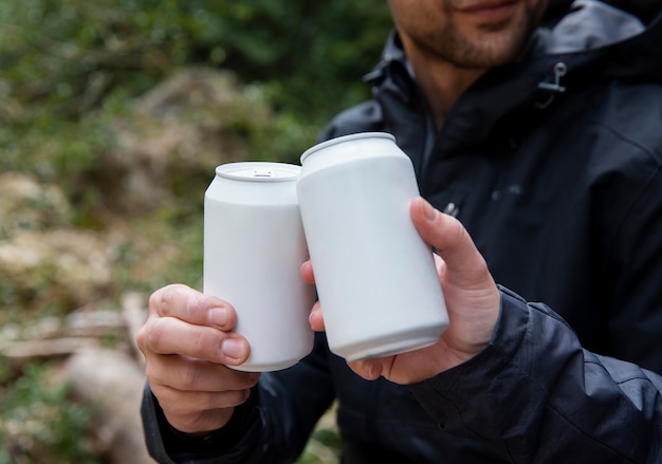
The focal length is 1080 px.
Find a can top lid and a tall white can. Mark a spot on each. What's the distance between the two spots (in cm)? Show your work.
Can top lid: pixel (346, 140), depth ≈ 60.2 cm
Tall white can: pixel (369, 248), depth ≈ 58.5 cm
Gap across the image ≈ 6.2 cm
Depth gap = 60.2 − 58.5 = 1.7 cm
Total distance = √(gap across the image² + depth gap²) = √(6.2² + 1.7²) = 6.4 cm
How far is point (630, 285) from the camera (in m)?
0.801
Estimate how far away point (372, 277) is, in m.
0.584
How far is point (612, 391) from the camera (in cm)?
67.1
